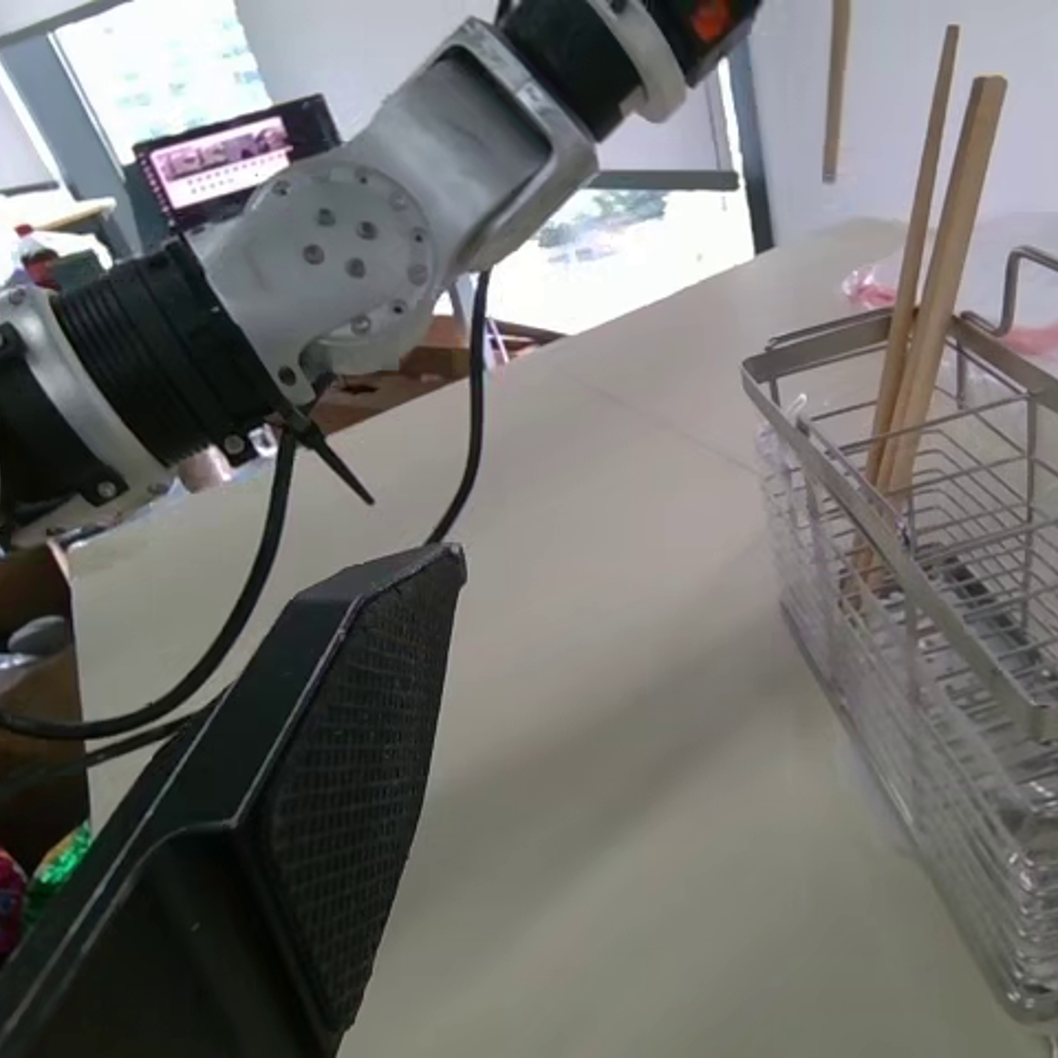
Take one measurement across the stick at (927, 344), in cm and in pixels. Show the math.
Actual size ≈ 14.4 cm
Opposite edges: (893, 489), (991, 78)
Apparent size = √((991 - 893)² + (489 - 78)²) = 423 px
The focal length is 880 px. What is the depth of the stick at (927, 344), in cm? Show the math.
Distance from the camera = focal length × actual size / apparent size = 880 × 14.4 / 423 = 30.0 cm
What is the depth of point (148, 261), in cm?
23.0
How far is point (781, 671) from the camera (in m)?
0.39
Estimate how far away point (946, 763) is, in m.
0.25
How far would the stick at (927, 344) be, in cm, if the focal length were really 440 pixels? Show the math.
Distance from the camera = focal length × actual size / apparent size = 440 × 14.4 / 423 = 15.0 cm
